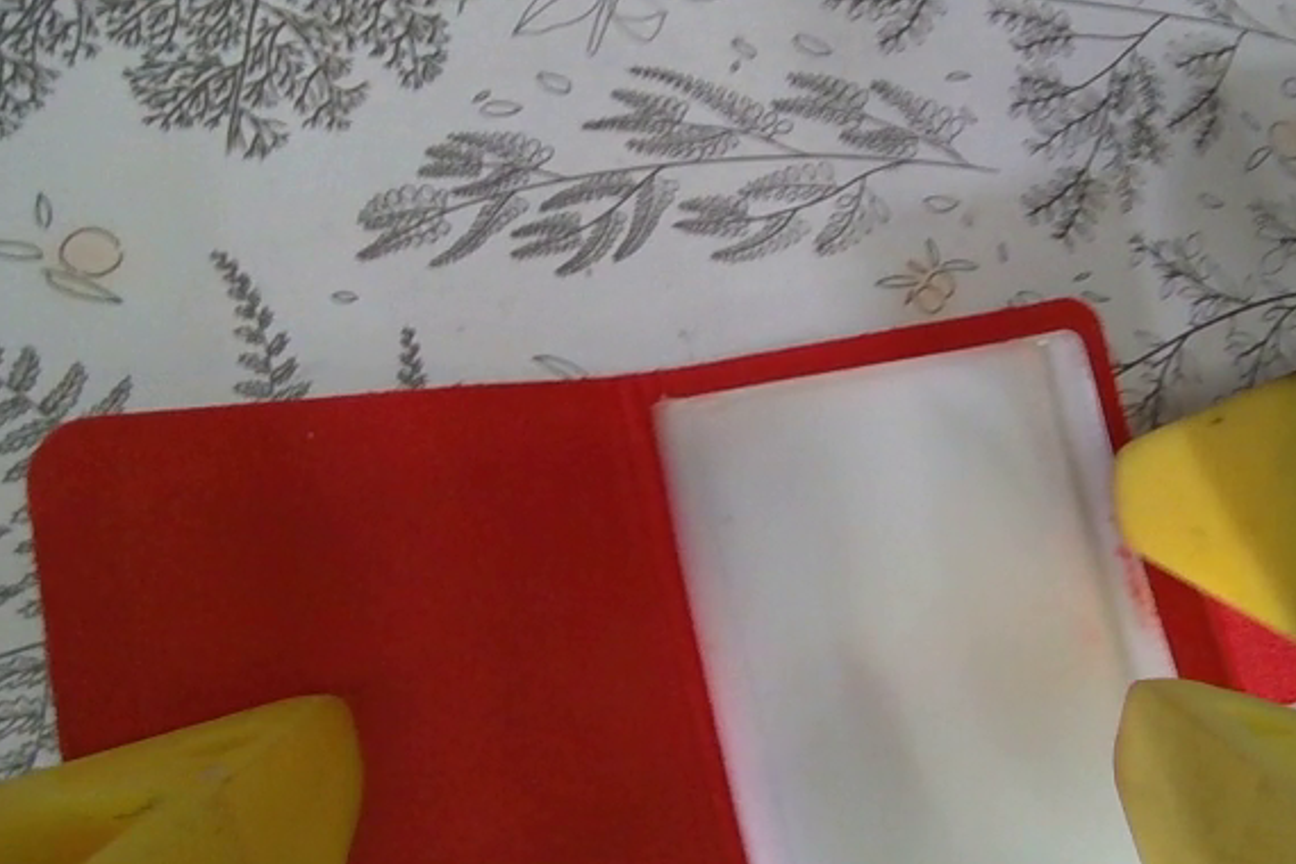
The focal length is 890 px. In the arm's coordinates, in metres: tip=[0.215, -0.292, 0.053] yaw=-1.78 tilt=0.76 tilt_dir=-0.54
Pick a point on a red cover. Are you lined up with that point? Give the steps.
Red cover: at (453, 560)
Where the gripper would land if lowered straight down: (663, 709)
Offset right in the picture: about -0.031 m
Offset up in the picture: about 0.021 m
Picture right, in the arm's axes = (cos(yaw), sin(yaw)) = (cos(-1.78), sin(-1.78)) = (-0.208, -0.978)
Picture up, in the arm's axes = (-sin(yaw), cos(yaw)) = (0.978, -0.208)
Move = offset right * picture right + offset up * picture up = -0.031 * (-0.208, -0.978) + 0.021 * (0.978, -0.208) = (0.027, 0.026) m
New position = tip + move = (0.215, -0.292) + (0.027, 0.026) = (0.242, -0.266) m
Length of the move = sqrt(0.027^2 + 0.026^2) = 0.037 m
Lined up (within 0.02 m)? 0.037 >= 0.02, so no
